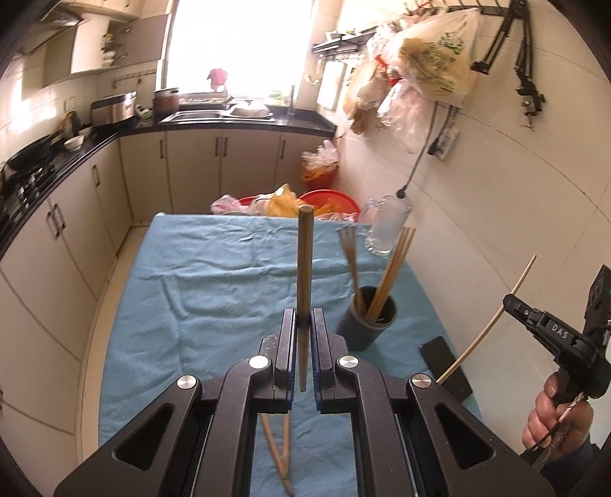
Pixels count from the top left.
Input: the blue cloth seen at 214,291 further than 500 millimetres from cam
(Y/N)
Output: N.
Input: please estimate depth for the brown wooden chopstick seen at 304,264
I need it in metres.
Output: Around 0.102 metres.
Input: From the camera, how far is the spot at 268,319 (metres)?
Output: Around 0.412 metres.
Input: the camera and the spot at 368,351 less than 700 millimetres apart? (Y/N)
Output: Y.
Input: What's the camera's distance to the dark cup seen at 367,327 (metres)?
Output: Around 0.341 metres.
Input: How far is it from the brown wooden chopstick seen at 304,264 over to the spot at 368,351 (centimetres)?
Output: Around 36.8 centimetres.
